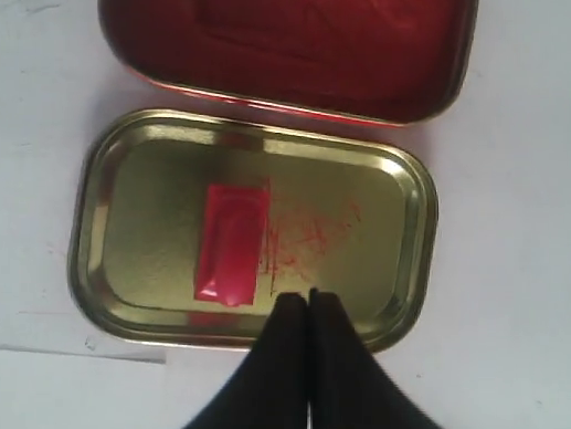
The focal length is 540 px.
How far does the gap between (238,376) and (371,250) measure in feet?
0.492

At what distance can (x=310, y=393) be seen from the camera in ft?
0.310

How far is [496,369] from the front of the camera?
24.1cm

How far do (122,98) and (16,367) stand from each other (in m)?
0.108

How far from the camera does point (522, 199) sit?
0.767 feet

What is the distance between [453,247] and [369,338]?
2.08 inches

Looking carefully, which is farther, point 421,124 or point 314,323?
point 421,124

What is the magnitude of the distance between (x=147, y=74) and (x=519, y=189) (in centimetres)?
16.0

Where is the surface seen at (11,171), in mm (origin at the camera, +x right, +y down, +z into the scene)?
(-100, -16, 204)

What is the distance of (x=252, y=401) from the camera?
77mm

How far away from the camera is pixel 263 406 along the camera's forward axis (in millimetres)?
75

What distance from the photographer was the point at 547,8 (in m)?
0.229

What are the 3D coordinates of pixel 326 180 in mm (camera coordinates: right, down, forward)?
(17, -14, 220)

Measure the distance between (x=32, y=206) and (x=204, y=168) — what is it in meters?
0.064

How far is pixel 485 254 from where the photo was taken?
0.768 feet

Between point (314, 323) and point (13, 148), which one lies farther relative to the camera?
point (13, 148)

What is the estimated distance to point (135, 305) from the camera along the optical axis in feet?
0.701

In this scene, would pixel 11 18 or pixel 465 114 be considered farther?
pixel 465 114

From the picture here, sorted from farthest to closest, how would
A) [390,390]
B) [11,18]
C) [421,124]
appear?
[421,124] → [11,18] → [390,390]

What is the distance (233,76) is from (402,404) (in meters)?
0.148

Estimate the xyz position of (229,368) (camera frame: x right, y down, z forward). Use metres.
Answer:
(-0.023, 0.062, 0.223)

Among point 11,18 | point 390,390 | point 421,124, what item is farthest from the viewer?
point 421,124

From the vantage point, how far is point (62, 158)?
206 mm
